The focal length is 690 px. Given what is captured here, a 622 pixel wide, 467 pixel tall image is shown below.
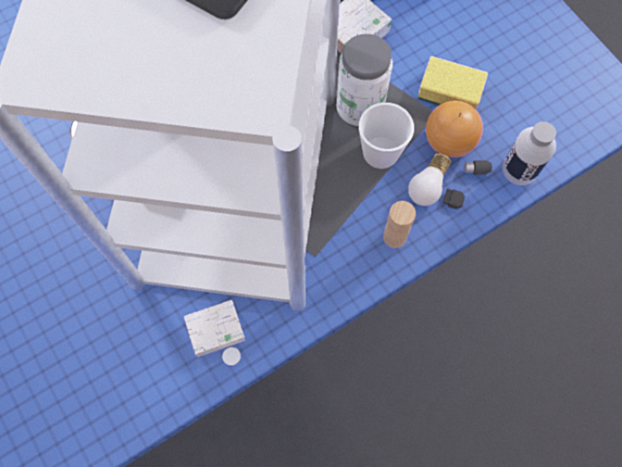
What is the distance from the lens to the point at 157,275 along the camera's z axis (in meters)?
0.923

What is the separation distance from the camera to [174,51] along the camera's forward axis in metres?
0.516

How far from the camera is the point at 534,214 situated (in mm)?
1750

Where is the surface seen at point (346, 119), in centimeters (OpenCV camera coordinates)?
(5.2, -16.5, 100.8)

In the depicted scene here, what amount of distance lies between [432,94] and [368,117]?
0.400ft

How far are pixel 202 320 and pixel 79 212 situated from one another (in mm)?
270

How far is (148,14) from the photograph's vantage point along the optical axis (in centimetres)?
52.8

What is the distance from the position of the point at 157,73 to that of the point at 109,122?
50 millimetres

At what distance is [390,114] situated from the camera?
960 millimetres

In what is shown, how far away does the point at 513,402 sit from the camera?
5.208 feet

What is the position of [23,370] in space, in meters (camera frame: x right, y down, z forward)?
(-0.371, 0.176, 0.895)

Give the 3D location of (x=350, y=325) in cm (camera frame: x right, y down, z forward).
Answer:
(9.4, 22.0, 165.0)

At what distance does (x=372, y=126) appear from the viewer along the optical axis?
979mm

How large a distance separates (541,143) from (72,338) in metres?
0.661

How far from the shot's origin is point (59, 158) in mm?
1000

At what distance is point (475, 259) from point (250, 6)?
1284 millimetres

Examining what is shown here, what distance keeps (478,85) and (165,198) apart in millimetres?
558

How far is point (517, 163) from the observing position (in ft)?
3.088
